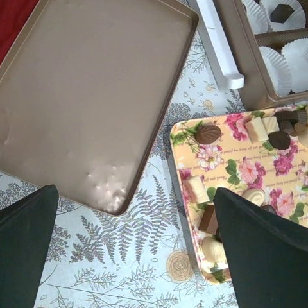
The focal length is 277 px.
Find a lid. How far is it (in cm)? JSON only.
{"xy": [80, 103], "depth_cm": 35.0}
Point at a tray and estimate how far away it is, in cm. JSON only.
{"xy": [247, 174], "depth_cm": 39.4}
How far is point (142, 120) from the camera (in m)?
0.37
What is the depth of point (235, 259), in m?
0.12
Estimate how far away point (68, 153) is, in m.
0.34
